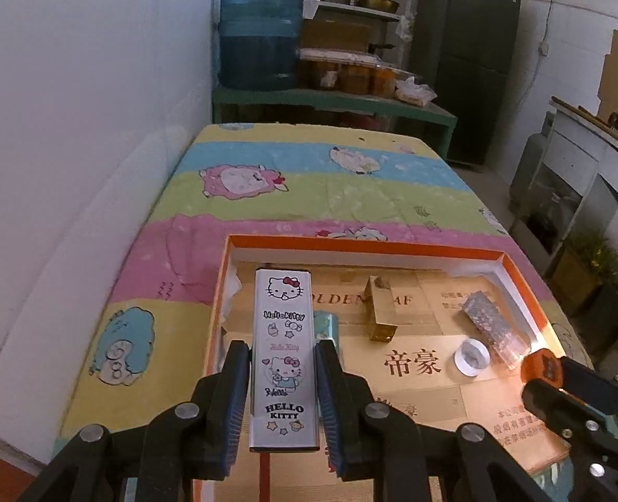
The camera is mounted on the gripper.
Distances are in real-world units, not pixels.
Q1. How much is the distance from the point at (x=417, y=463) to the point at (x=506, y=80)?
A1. 2.41 meters.

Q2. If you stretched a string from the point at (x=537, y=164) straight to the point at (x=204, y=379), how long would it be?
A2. 1.77 meters.

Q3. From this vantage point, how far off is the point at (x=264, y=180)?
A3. 0.43 meters.

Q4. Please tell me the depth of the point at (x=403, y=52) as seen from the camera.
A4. 1.70 meters.

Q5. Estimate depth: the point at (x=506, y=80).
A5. 1.65 meters.

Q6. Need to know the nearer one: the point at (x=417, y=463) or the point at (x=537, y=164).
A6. The point at (x=417, y=463).

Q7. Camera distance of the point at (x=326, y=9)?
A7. 1.60 meters.

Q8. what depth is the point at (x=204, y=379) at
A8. 0.09 meters.

